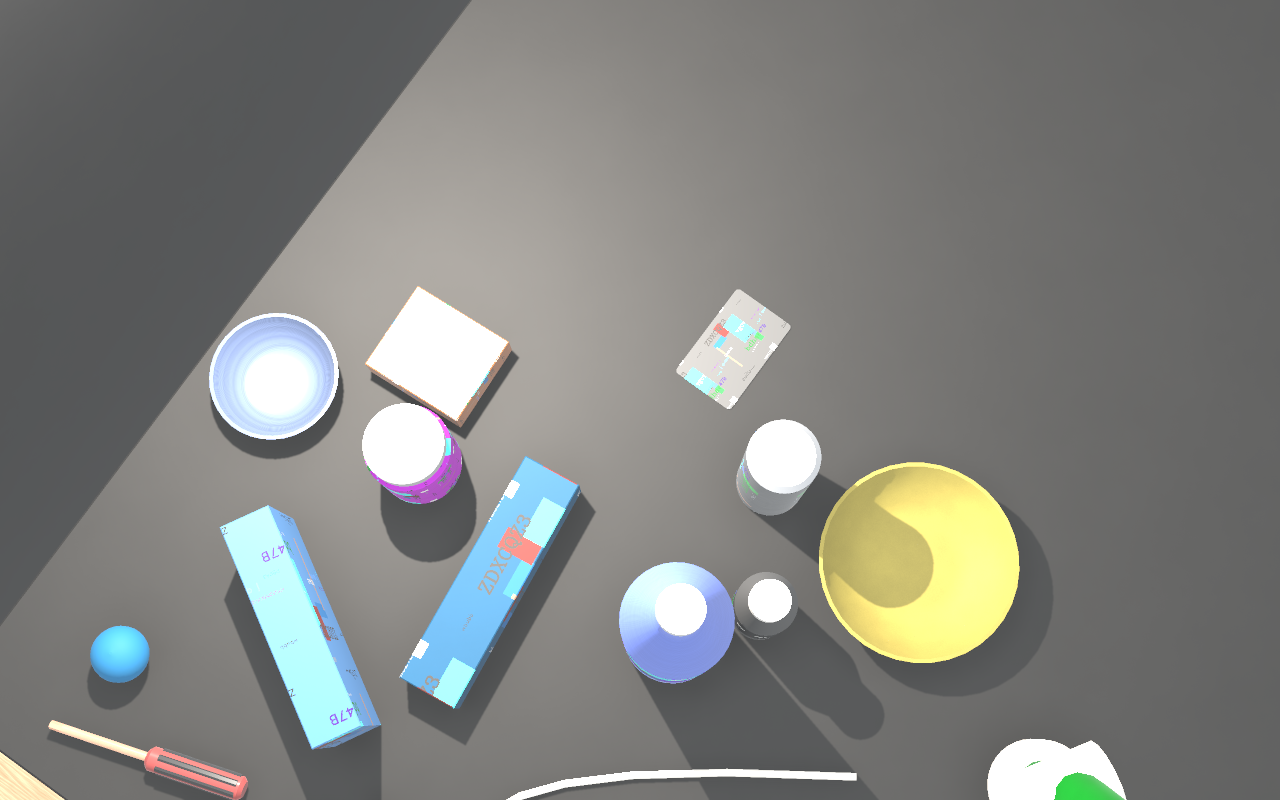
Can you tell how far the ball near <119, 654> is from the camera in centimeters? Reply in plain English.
Roughly 116 centimetres.
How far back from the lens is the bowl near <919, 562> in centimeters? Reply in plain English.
About 121 centimetres from the camera.
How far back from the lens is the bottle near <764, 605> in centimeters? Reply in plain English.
Looks like 109 centimetres.
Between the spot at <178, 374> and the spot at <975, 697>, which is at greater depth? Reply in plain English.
That would be the spot at <178, 374>.
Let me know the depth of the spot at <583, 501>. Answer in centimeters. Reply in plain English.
122 centimetres.
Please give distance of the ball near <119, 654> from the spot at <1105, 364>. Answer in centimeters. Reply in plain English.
Just about 80 centimetres.
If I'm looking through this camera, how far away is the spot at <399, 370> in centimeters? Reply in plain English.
Its depth is about 121 centimetres.
